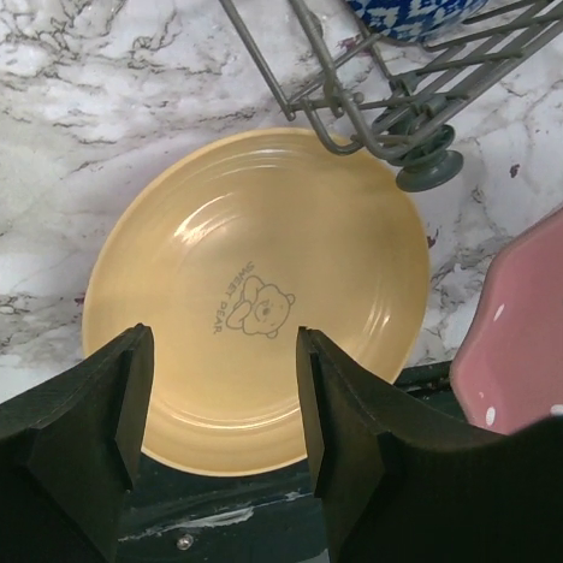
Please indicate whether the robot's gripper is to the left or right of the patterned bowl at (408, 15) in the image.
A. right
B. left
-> B.
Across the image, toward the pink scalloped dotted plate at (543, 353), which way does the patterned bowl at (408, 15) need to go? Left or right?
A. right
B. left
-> A.
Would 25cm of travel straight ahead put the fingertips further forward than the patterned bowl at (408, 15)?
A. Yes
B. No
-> A.
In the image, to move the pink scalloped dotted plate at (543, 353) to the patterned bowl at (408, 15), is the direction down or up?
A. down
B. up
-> B.
